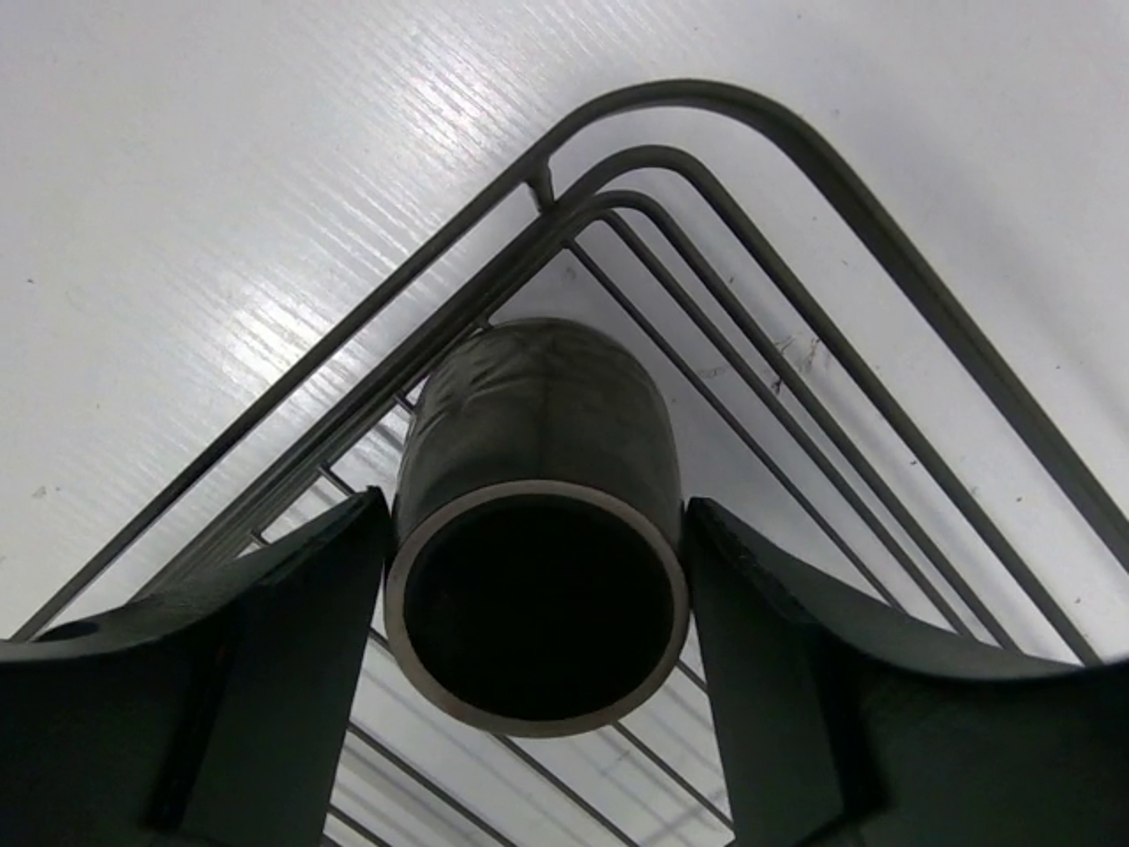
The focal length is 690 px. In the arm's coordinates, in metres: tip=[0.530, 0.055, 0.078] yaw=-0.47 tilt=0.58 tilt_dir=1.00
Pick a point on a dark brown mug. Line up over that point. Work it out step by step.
Dark brown mug: at (540, 442)
Going straight down, the gripper lands at: (534, 510)
Error right in the picture: about 0.001 m
Error up in the picture: about 0.026 m
Picture right, in the arm's axes = (cos(yaw), sin(yaw)) = (cos(-0.47), sin(-0.47)) = (0.892, -0.453)
Picture up, in the arm's axes = (-sin(yaw), cos(yaw)) = (0.453, 0.892)
Move = error right * picture right + error up * picture up = 0.001 * (0.892, -0.453) + 0.026 * (0.453, 0.892) = (0.013, 0.023) m
New position = tip + move = (0.530, 0.055) + (0.013, 0.023) = (0.543, 0.078) m
Length of the move = sqrt(0.013^2 + 0.023^2) = 0.026 m
Lined up already (within 0.02 m)? 0.026 >= 0.02, so no
